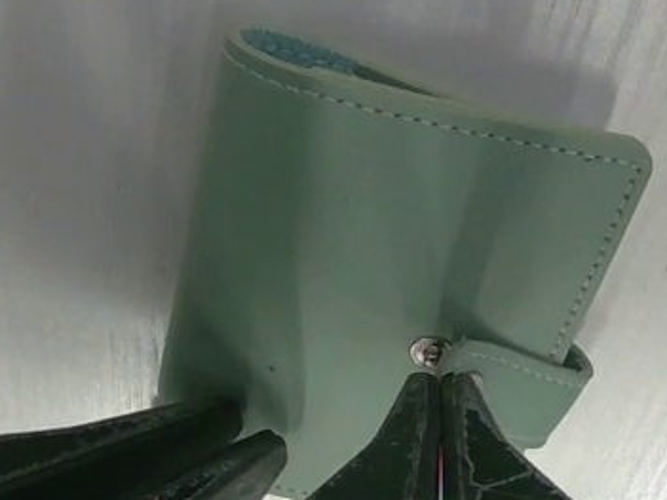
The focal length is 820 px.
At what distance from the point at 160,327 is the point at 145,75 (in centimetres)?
5.7

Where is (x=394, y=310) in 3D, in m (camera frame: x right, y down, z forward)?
(0.012, 0.012, 0.160)

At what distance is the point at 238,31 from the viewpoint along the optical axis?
0.14 meters

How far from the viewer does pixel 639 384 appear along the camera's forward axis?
0.18 meters

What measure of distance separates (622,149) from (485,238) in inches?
1.14

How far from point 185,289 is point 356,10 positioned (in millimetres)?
64

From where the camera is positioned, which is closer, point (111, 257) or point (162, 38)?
point (162, 38)

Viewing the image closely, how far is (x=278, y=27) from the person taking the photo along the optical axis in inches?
5.81

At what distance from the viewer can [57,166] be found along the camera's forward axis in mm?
167

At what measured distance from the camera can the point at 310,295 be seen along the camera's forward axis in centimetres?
16.0

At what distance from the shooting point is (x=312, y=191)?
14.8 centimetres

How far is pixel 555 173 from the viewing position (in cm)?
14.0

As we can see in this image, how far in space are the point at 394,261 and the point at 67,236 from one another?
68 mm

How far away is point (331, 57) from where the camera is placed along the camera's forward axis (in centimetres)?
14.6

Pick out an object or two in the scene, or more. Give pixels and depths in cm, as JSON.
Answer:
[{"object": "metal snap", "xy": [424, 348], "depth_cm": 16.3}]

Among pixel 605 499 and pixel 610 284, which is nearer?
pixel 610 284

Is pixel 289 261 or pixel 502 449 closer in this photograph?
pixel 502 449

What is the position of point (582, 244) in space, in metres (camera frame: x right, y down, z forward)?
(0.046, -0.001, 0.147)
